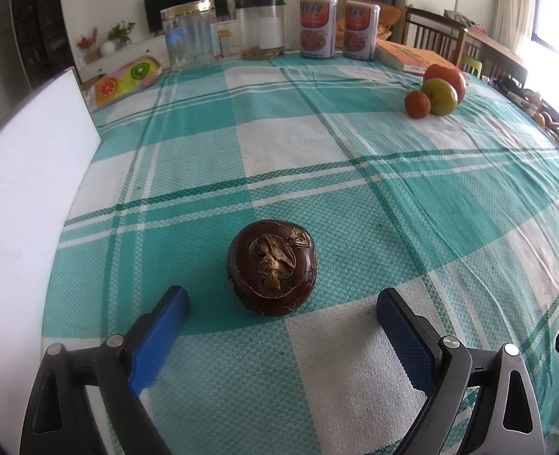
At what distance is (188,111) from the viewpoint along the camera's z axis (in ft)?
0.770

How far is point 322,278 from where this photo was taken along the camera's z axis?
4.74 inches

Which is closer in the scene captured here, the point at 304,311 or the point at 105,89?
the point at 304,311

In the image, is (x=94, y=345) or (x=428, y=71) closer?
(x=94, y=345)

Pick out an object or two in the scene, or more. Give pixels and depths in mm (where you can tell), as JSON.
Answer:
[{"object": "orange-covered book", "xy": [410, 59], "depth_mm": 330}, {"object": "white board", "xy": [26, 197]}, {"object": "larger red-orange fruit", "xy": [445, 78], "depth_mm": 227}, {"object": "yellow-green apple", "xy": [439, 96], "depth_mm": 213}, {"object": "small orange tangerine", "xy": [418, 104], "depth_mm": 210}]

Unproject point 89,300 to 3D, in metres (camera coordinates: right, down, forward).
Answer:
(-0.114, 0.045, 0.109)

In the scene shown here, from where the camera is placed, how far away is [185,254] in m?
0.130

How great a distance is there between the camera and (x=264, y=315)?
4.09 inches

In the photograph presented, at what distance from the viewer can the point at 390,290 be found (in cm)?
10.0

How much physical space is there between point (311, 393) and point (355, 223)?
3.78 inches

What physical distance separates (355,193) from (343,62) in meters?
0.330

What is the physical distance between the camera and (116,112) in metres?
0.262

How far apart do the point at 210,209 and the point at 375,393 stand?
0.451 ft

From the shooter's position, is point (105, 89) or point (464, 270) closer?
point (464, 270)

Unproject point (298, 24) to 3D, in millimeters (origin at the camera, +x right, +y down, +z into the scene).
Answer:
(33, -360, 324)

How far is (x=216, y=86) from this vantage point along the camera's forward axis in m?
0.274

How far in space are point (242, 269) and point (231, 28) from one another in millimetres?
422

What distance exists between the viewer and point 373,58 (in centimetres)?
36.4
